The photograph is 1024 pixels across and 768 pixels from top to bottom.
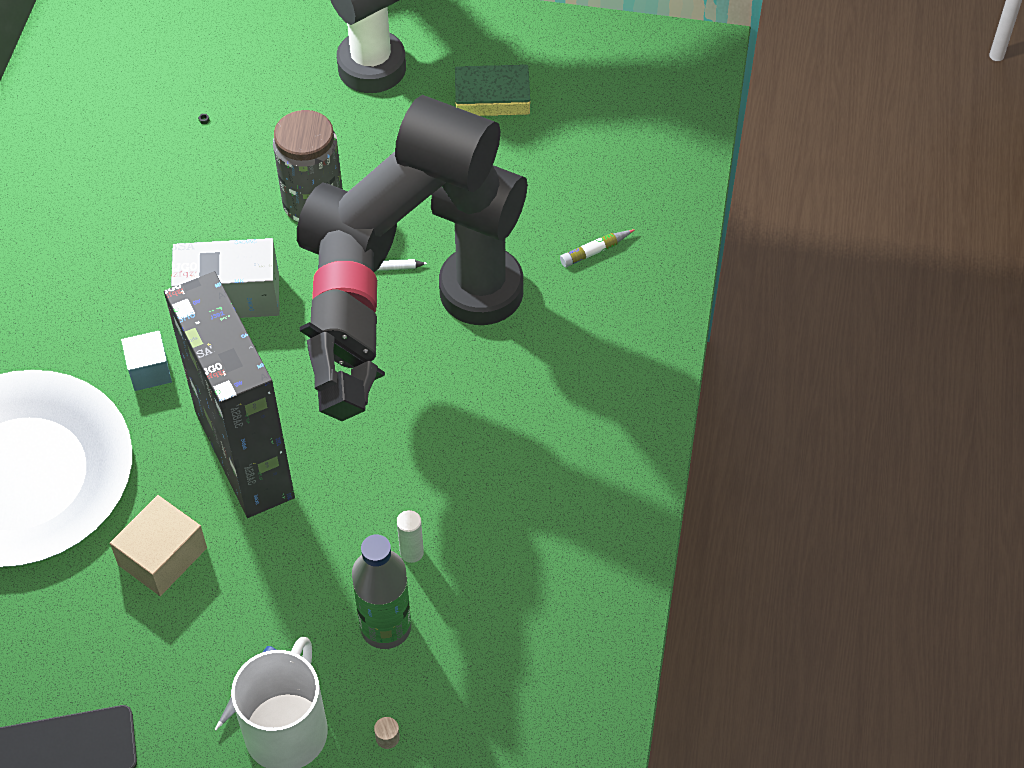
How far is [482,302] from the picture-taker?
7.277 feet

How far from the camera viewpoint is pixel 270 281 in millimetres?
2191

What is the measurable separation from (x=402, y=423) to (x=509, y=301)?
20.2cm

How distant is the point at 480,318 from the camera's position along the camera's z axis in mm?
2226

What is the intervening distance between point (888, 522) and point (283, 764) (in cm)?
135.2

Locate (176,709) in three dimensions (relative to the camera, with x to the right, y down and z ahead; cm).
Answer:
(-35.8, 34.8, 196.1)

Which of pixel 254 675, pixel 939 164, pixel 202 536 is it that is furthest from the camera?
pixel 939 164

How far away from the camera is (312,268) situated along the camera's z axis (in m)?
2.291

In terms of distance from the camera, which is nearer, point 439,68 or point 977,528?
point 439,68

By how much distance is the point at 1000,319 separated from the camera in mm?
3174

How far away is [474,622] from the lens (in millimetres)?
2018

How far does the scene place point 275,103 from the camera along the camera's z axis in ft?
8.020

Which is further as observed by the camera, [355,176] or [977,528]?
[977,528]

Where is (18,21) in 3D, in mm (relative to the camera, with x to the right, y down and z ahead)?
(-672, -493, 2499)

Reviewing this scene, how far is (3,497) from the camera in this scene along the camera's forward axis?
82.75 inches

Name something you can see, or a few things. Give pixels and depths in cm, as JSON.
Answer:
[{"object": "cylinder", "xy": [387, 732], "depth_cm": 192.0}]

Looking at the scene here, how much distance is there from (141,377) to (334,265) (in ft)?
1.075

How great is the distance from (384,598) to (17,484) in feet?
1.627
